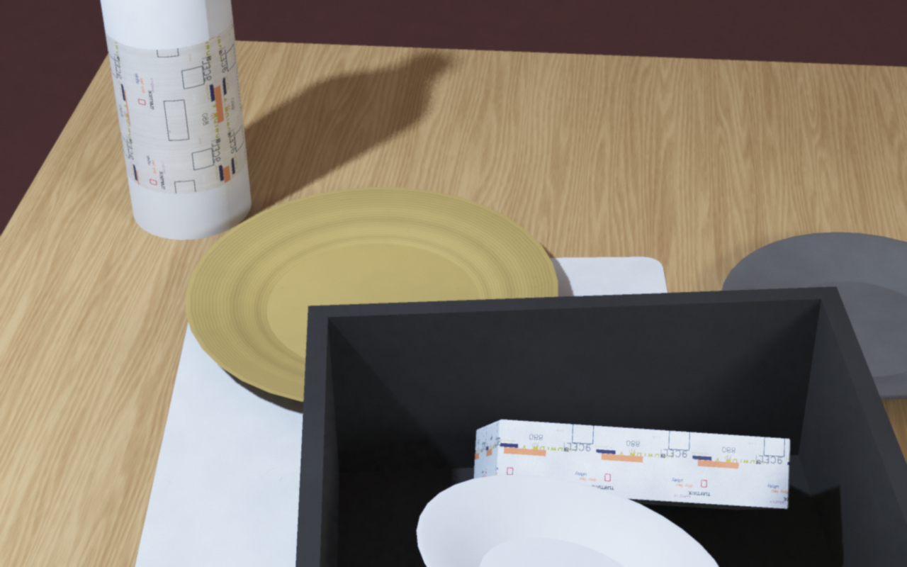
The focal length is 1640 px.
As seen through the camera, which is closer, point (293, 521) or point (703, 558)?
point (703, 558)

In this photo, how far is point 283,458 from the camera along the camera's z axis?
3.283 feet

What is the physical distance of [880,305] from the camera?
1.113 m

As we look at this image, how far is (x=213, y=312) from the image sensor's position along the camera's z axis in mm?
1098

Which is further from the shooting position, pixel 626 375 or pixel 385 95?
pixel 385 95

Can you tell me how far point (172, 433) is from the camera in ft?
3.349

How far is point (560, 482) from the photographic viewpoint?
2.786 feet

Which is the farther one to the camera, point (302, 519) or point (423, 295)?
point (423, 295)

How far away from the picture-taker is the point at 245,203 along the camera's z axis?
1.215 metres

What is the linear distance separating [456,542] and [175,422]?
29.8 centimetres

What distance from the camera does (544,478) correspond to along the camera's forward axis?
849 mm

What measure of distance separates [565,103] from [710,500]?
558 mm

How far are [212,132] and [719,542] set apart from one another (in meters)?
0.464

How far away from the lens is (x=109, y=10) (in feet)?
3.628

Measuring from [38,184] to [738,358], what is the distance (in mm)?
588

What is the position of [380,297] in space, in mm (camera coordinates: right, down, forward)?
(-50, 9, 1127)

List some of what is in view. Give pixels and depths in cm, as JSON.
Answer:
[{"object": "plate", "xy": [349, 265], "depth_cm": 115.8}]

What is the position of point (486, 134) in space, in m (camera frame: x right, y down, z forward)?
(0.026, -0.119, 1.312)
